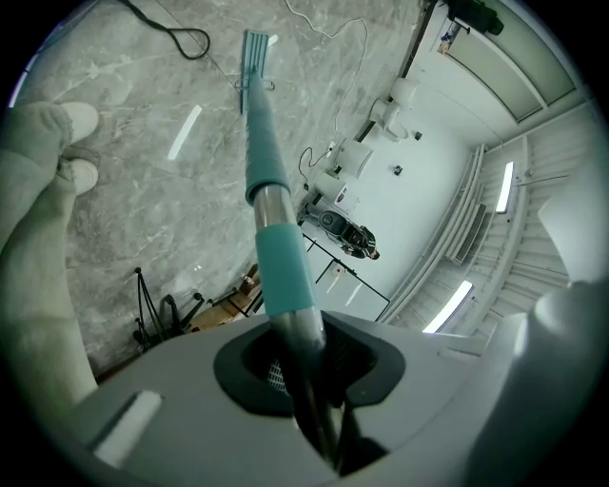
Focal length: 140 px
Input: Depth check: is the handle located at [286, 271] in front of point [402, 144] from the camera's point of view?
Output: Yes
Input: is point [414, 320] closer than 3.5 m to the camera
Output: Yes
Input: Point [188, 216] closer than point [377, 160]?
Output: Yes
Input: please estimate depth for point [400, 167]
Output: It's about 2.37 m away.
